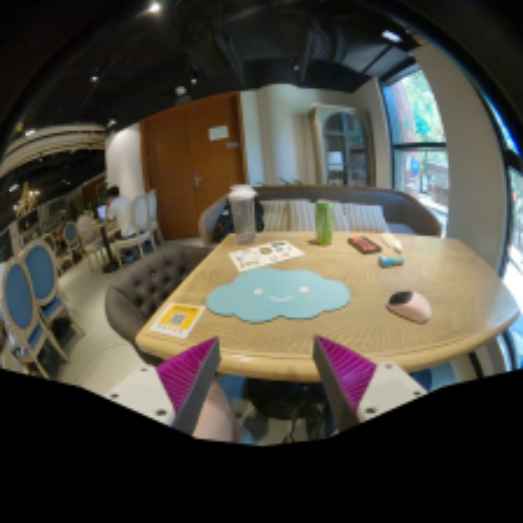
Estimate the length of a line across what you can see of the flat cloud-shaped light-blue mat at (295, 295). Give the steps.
True span ≈ 32.2 cm
Opposite edges: (208, 295), (349, 295)
Span in the image = 349 - 208 = 141 px
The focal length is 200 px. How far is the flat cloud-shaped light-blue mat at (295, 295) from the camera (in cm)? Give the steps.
Depth = focal length × true span / span in the image = 200 × 32.2 / 141 = 45.7 cm
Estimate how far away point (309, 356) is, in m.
0.291
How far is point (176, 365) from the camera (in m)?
0.104
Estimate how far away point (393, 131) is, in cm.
174.9
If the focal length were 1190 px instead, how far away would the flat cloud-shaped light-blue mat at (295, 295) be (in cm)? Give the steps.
Depth = focal length × true span / span in the image = 1190 × 32.2 / 141 = 271.8 cm
